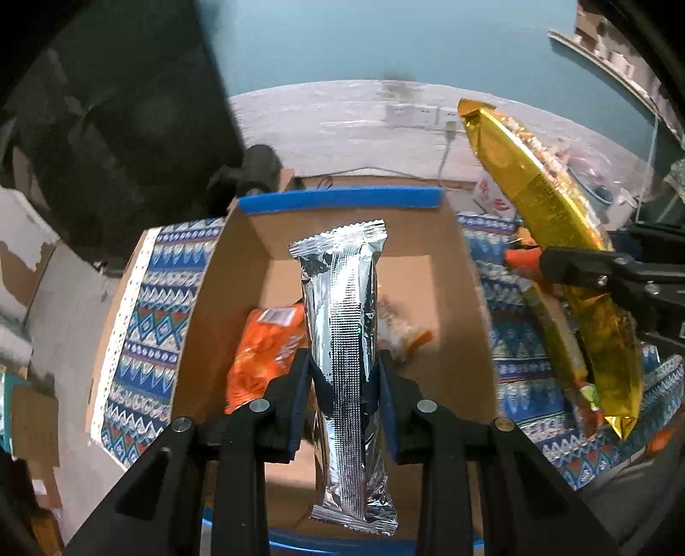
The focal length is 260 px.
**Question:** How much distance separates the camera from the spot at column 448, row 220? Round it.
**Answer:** 0.23 m.

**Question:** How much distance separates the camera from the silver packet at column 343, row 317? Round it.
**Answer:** 0.11 m.

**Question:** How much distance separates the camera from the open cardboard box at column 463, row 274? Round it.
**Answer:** 0.20 m.

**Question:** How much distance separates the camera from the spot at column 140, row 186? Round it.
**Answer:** 0.41 m.

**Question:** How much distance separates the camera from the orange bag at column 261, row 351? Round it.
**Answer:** 0.22 m.

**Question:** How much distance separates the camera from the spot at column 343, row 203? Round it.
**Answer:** 0.26 m.

